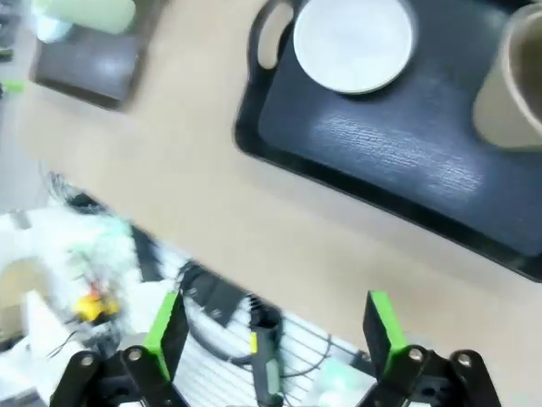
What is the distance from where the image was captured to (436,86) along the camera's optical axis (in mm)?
298

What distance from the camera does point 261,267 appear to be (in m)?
0.401

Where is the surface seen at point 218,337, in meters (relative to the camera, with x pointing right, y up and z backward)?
(-0.104, -0.266, -0.615)

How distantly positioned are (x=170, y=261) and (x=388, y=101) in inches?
20.58

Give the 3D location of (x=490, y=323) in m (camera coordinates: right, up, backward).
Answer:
(0.241, -0.129, -0.288)

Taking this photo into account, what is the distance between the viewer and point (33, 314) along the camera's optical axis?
892 mm

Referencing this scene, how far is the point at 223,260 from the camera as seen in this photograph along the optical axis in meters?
0.425

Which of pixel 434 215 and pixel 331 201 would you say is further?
pixel 331 201

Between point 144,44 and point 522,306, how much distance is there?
617mm

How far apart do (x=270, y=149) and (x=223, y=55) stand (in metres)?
0.147

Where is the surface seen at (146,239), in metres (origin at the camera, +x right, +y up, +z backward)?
(-0.263, -0.074, -0.665)

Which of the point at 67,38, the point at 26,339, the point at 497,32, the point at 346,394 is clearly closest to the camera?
the point at 497,32

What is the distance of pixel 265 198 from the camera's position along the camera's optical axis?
15.44 inches

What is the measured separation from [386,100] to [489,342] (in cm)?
29.0

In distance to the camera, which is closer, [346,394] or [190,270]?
[346,394]

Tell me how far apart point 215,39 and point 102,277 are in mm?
651

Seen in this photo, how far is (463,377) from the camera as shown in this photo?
0.078 meters

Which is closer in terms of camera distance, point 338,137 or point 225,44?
point 338,137

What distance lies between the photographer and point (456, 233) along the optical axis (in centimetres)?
28.9

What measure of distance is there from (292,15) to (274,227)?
258 mm

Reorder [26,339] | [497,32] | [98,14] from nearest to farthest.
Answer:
[497,32] < [98,14] < [26,339]

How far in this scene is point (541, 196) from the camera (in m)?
0.259

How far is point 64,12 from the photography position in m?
0.341
